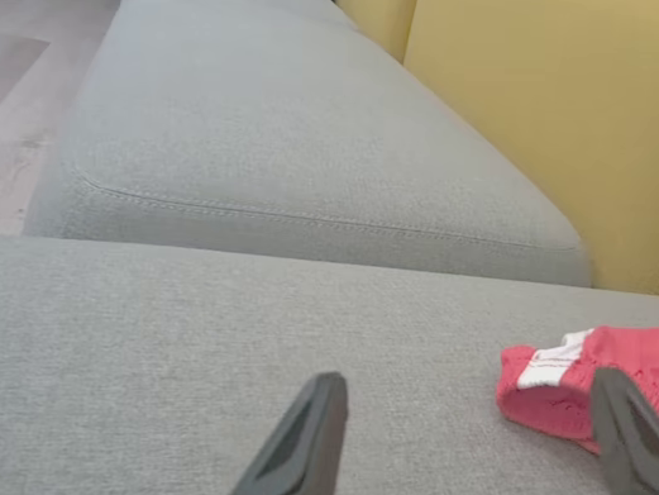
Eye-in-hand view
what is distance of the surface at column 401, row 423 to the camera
~10.6 in
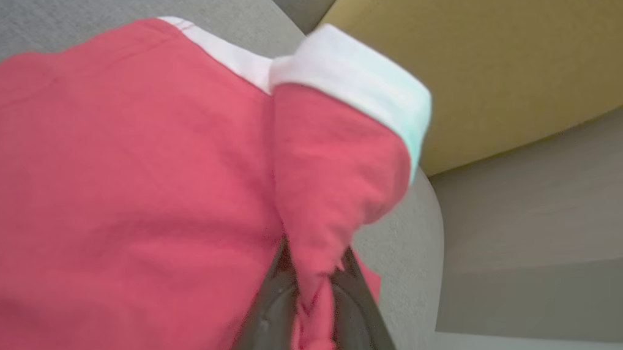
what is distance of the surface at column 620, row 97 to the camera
~13.0 in
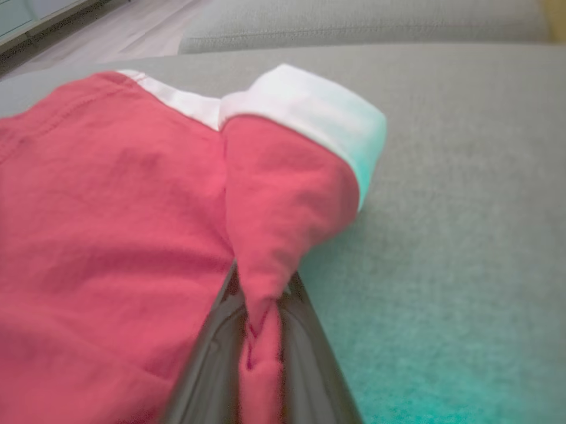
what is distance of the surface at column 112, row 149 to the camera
~4.5 in
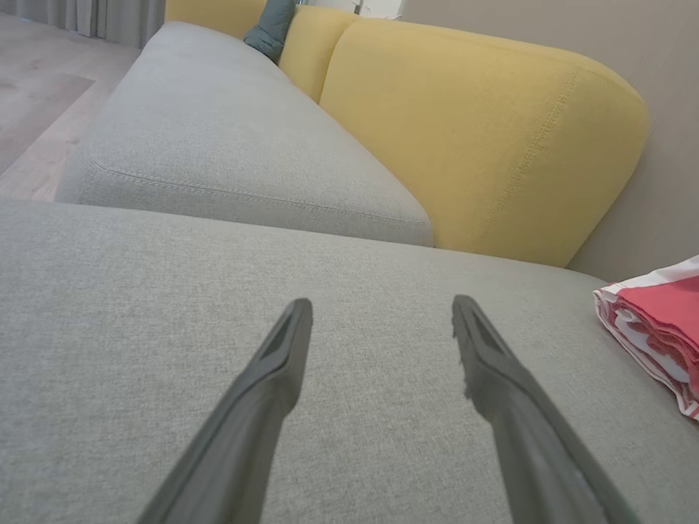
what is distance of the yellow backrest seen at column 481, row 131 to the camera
~25.1 in
